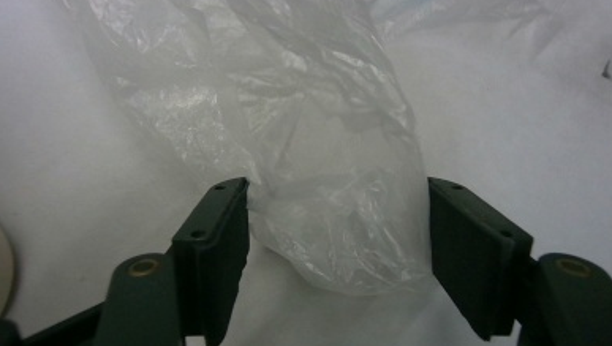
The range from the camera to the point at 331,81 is 12.2cm.
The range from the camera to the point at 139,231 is 12.1cm.
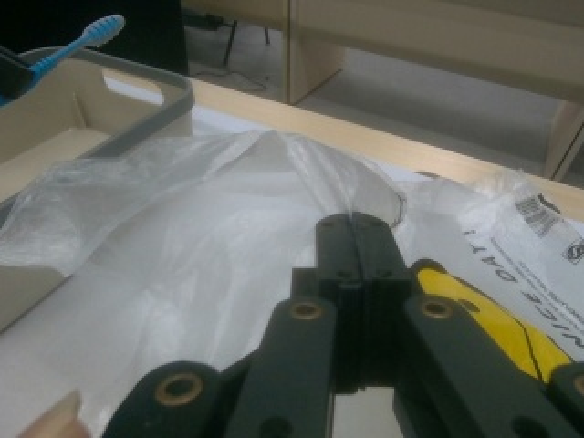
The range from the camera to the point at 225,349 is 26.6cm.
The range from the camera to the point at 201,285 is 30.6cm.
